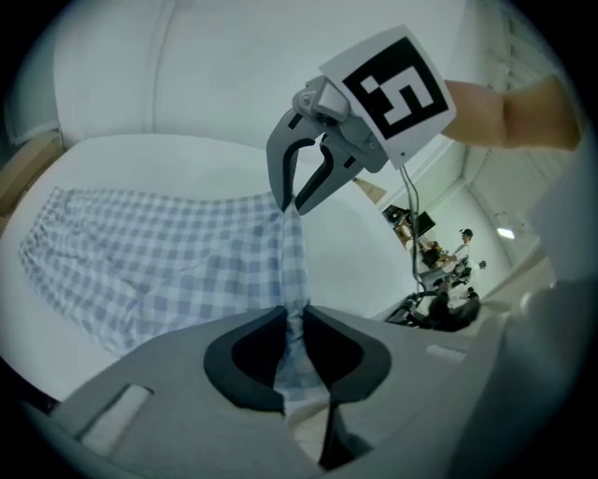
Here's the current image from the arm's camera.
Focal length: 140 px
1. How far back from the lens is the point at 353,151? (Unit: centimeters) Digits only.
11.7
2. By what amount is the point at 266,114 deeper than the point at 189,268? (Unit: centimeters) Digits only.
26.7
3. From where this photo was taken, how far away is the point at 225,256? (Unit: centimeters) Digits only.
15.0
4. What's the depth to the point at 324,168? (Unit: centimeters) Digits only.
14.3
5. Find the distance between the point at 346,254 and the camera. (Unit: centimeters) Digits only.
28.9
6. Estimate depth: the point at 298,320. (Unit: centimeters) Digits only.
10.1
